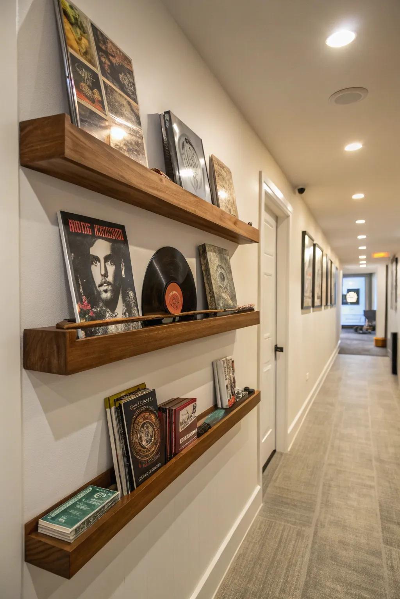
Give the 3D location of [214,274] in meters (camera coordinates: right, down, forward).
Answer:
(0.06, -0.11, 1.61)

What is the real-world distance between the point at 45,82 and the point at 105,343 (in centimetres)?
60

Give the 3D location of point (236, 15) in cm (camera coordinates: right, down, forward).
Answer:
(14, -105, 136)

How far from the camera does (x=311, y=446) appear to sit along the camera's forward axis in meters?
3.45

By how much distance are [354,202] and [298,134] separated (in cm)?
204

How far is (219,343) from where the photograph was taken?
5.85ft

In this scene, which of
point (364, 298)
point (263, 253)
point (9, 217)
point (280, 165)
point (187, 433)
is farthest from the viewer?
point (364, 298)

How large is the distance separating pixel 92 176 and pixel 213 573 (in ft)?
5.81

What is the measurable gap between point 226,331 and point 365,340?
1256 centimetres

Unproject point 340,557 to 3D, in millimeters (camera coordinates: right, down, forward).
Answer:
(754, 1387, 1970)

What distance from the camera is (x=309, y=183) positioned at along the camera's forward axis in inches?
136

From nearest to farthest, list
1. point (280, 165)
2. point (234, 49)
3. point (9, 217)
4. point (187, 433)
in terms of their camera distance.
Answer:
point (9, 217)
point (187, 433)
point (234, 49)
point (280, 165)

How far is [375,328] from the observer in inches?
540

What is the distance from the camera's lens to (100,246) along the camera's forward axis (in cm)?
95

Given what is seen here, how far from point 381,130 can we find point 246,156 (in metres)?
0.90

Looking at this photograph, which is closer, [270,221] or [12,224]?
[12,224]

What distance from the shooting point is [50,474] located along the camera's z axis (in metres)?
0.83

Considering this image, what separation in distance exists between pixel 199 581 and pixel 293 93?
2343mm

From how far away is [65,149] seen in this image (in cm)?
71

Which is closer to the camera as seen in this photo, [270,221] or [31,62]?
[31,62]

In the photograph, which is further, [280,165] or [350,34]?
[280,165]

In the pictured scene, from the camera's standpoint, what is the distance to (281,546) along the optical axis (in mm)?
2064

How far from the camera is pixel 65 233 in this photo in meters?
0.85
